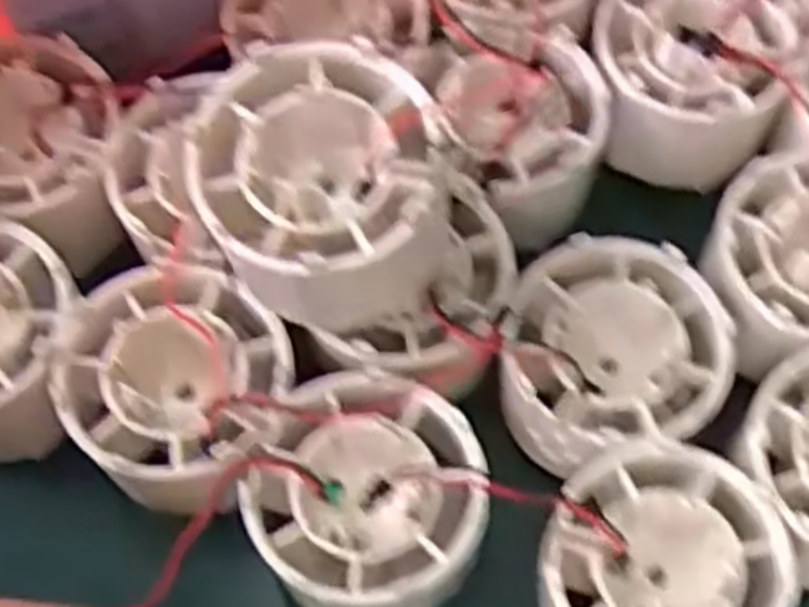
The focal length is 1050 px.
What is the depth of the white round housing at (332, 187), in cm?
22.3
